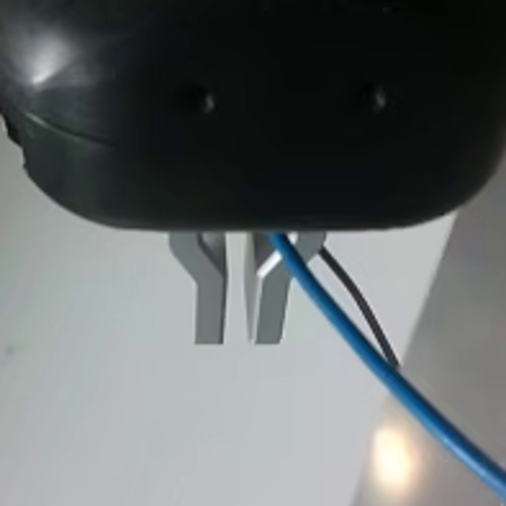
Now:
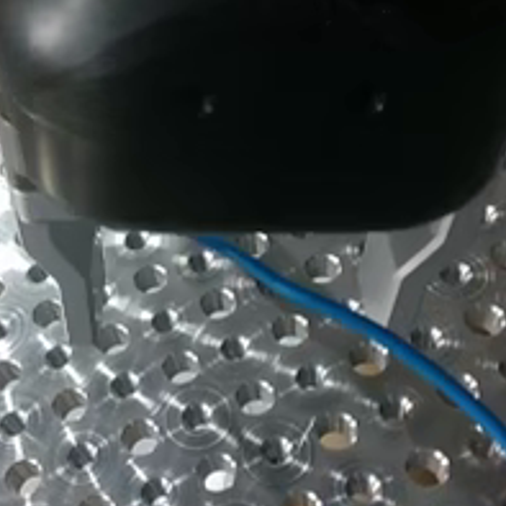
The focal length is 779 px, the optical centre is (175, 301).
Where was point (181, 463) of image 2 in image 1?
out of view
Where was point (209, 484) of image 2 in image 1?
out of view
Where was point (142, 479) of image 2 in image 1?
out of view
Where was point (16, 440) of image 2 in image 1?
out of view
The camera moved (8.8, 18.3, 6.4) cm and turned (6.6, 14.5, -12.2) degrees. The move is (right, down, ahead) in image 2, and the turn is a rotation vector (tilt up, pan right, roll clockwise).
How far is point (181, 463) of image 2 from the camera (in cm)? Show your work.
Match in image 1: out of view, so can't triangulate
Estimated depth ~ 17.8 cm
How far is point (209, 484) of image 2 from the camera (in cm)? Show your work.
Match in image 1: out of view, so can't triangulate
Estimated depth ~ 17.4 cm
